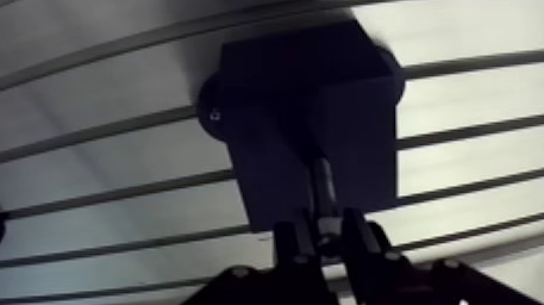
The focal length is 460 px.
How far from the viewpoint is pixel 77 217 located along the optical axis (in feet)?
1.00

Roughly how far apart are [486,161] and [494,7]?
11.3 cm

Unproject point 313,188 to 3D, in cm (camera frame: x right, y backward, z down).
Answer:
(1.7, -19.1, 1.5)

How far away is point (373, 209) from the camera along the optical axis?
222 mm

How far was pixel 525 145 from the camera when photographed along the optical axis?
293 mm

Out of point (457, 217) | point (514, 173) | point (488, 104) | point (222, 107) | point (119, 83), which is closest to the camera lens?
point (222, 107)

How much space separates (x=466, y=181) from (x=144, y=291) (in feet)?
0.88

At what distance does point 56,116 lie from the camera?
257mm

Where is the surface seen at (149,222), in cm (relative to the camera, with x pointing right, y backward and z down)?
(-8.6, -31.2, 4.9)

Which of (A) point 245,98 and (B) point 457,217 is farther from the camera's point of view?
(B) point 457,217

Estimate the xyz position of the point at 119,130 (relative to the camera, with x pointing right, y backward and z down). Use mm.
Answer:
(-94, -272, -14)

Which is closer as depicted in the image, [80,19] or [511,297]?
[511,297]

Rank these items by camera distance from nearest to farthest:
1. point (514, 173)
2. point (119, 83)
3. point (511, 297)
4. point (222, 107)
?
point (511, 297) → point (222, 107) → point (119, 83) → point (514, 173)

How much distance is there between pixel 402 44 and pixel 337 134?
8.7 cm

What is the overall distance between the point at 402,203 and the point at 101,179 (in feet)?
0.69

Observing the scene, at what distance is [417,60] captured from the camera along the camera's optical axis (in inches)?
9.93

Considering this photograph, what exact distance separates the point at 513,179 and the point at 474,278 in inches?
9.02

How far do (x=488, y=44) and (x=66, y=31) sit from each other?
0.24 meters

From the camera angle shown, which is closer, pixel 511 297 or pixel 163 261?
pixel 511 297

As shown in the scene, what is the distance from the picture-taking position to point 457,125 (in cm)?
28.0

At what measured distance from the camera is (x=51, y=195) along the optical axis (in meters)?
0.29

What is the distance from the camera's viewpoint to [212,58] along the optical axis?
246 mm

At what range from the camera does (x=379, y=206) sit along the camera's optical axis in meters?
0.22
